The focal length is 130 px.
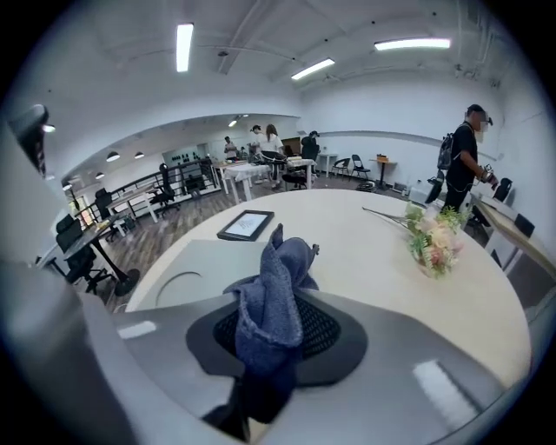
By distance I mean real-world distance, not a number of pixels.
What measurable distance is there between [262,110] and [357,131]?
298.7 centimetres

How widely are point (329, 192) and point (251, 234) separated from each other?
1.427 ft

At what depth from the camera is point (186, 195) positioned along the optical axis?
330.1cm

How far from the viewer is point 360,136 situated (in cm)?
305.5

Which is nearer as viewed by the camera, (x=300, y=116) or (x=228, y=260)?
(x=228, y=260)

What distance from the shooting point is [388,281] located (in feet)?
0.585

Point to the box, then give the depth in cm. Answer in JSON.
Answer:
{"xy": [187, 270], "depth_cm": 18.1}

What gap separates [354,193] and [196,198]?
3787mm

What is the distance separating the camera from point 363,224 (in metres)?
0.335

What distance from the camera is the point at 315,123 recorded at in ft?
12.915

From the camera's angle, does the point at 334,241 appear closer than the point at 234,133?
Yes

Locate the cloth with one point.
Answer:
(276,299)

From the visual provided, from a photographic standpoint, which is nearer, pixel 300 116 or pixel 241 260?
pixel 241 260

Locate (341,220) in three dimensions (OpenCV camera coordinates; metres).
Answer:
(0.188, -0.004, 0.365)

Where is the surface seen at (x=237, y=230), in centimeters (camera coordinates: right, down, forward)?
(-11.1, 2.4, 34.4)

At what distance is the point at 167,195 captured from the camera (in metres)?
2.319

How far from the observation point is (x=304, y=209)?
1.478 ft

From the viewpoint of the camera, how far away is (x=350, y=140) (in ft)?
11.097

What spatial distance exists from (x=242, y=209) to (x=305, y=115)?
542.9 cm
